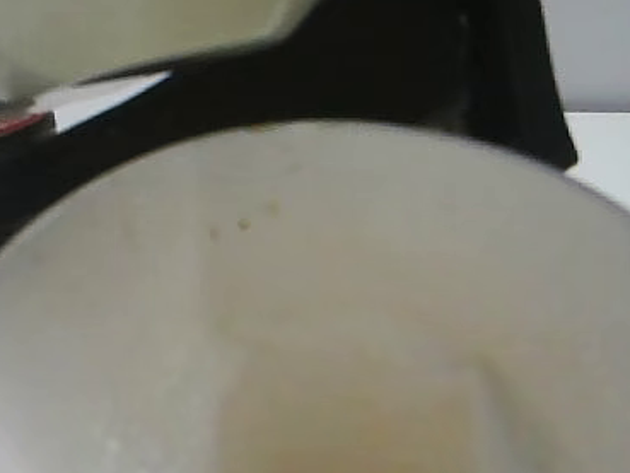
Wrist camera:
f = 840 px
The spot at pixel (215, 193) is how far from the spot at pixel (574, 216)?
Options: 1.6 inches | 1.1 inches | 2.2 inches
1.6 inches
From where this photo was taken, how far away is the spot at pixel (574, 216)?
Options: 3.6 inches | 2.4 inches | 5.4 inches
3.6 inches
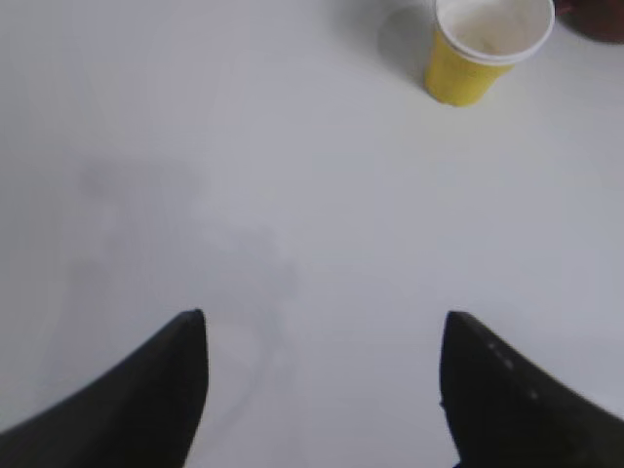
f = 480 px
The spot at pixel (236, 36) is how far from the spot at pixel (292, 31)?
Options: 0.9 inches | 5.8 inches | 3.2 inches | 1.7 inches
1.7 inches
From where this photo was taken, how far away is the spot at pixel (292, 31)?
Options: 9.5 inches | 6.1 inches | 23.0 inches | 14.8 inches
14.8 inches
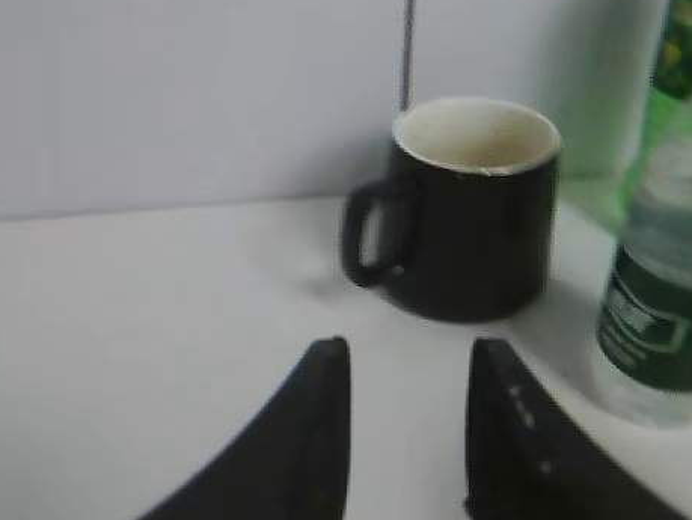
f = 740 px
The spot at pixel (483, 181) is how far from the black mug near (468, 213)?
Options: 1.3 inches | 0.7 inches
0.7 inches
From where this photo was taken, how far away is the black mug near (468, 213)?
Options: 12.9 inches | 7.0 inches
12.9 inches
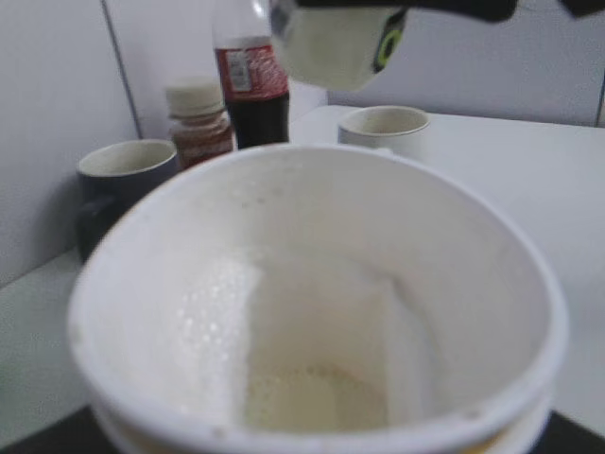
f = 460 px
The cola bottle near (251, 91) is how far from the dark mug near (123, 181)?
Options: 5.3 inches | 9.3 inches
5.3 inches
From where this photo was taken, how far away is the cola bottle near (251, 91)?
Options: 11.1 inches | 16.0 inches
16.0 inches
